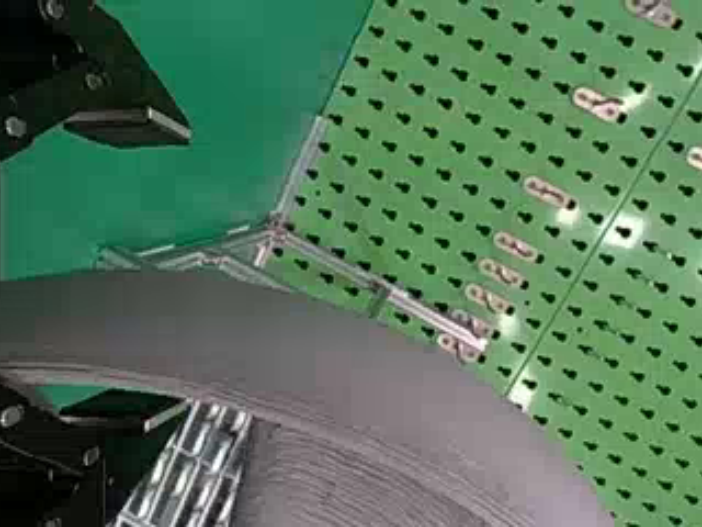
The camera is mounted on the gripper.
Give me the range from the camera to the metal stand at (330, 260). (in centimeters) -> Approximately 81.5 cm.
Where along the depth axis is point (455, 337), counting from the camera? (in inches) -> The camera is 31.7 in from point (455, 337).
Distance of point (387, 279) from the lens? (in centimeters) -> The depth is 82.2 cm.
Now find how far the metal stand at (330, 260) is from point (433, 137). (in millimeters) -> About 269 mm apart.
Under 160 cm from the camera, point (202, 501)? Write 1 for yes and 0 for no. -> 1
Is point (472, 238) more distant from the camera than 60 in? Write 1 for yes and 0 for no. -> 0
